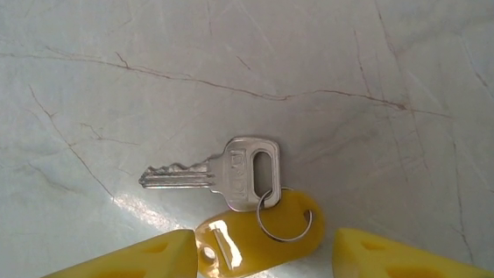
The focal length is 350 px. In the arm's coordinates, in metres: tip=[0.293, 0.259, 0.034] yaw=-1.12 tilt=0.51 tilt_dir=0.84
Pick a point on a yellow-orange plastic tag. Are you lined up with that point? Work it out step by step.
Yellow-orange plastic tag: at (245, 242)
Spot straight below the gripper: (275, 226)
Gap right in the image ≈ -0.011 m
Gap up in the image ≈ -0.006 m
Image right, in the arm's axes = (cos(yaw), sin(yaw)) = (cos(-1.12), sin(-1.12)) = (0.436, -0.900)
Image up, in the arm's axes = (-sin(yaw), cos(yaw)) = (0.900, 0.436)
Move = gap right × image right + gap up × image up = -0.011 × (0.436, -0.900) + (-0.006) × (0.900, 0.436) = (-0.010, 0.007) m
New position = tip + move = (0.293, 0.259) + (-0.010, 0.007) = (0.283, 0.266) m
Length of the move = √((-0.010)² + 0.007²) = 0.012 m
Lined up (within 0.02 m)? 0.012 < 0.02, so yes
